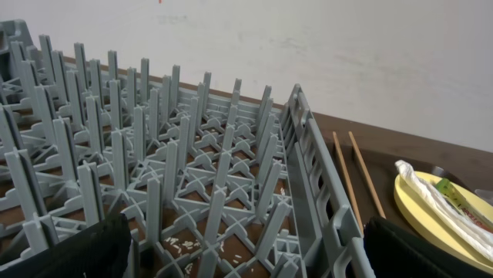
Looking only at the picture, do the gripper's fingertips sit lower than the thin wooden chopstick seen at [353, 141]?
yes
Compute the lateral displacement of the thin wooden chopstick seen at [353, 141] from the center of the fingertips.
204 mm to the right
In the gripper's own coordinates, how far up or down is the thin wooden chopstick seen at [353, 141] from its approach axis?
146 mm down
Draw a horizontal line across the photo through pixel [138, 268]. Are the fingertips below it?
no
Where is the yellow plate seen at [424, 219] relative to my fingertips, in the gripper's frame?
261 mm to the right, 196 mm down, 208 mm forward
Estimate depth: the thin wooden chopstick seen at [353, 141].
488 mm
